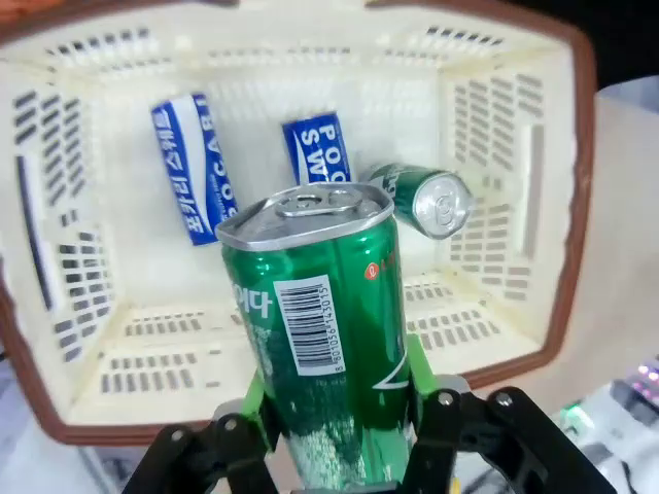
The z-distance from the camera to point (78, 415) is 21.4 cm.
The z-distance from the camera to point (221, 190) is 31.8 cm.
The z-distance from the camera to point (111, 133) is 31.2 cm.
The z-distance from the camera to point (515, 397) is 9.8 cm.
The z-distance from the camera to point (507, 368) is 27.1 cm.
